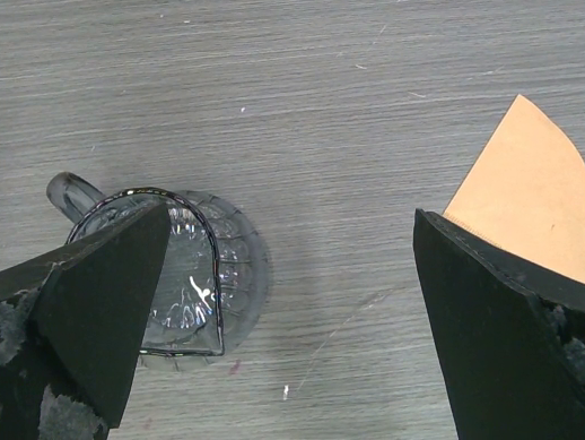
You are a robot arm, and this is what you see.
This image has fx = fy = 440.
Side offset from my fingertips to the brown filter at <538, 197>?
Estimate: 17.0 centimeters to the right.
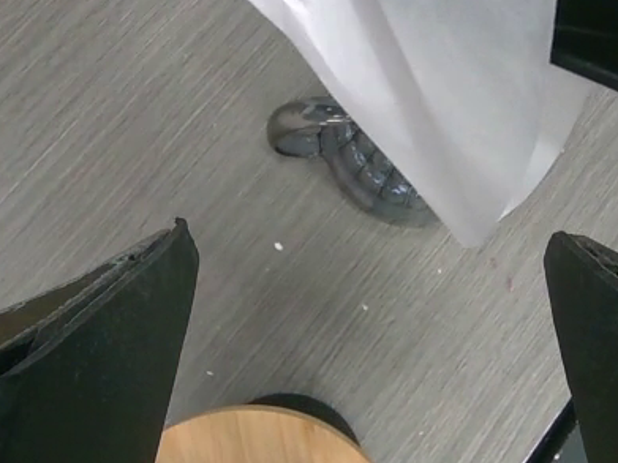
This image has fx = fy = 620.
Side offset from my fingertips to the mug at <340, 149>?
Estimate: 2.2 centimeters to the left.
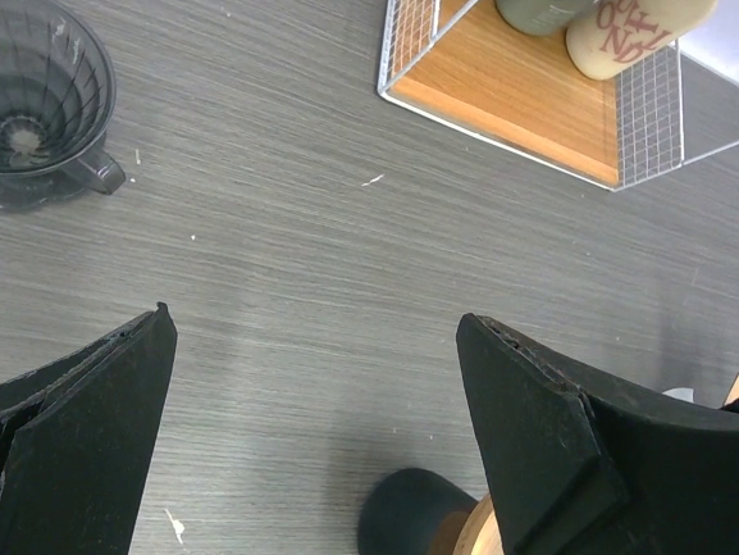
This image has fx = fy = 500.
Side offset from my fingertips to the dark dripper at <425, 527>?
Estimate: 6.3 centimeters to the right.
